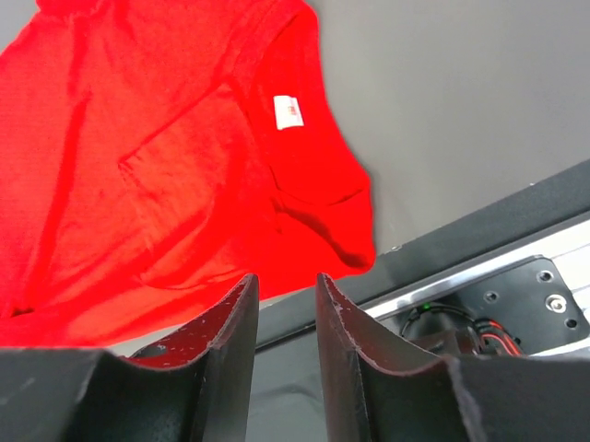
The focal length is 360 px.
<question>what is distance between point (523, 42) and point (519, 57)
A) 1 cm
B) 2 cm</question>
<answer>A</answer>
<question>Which is closer to the camera if you compare point (237, 322) and point (519, 57)?
A) point (519, 57)
B) point (237, 322)</question>
<answer>B</answer>
<question>i need the depth for point (503, 279)
A) 28 cm
B) 6 cm
C) 11 cm
D) 17 cm</question>
<answer>A</answer>
<question>Out of point (372, 168) and point (272, 395), which is closer in?
A) point (272, 395)
B) point (372, 168)</question>
<answer>B</answer>
<question>What's the depth of point (57, 209) in this frame?
A) 44 cm
B) 111 cm
C) 69 cm
D) 177 cm</question>
<answer>A</answer>
<question>Point (57, 209) from point (237, 322), distance?
A) 20 cm
B) 97 cm
C) 44 cm</question>
<answer>C</answer>
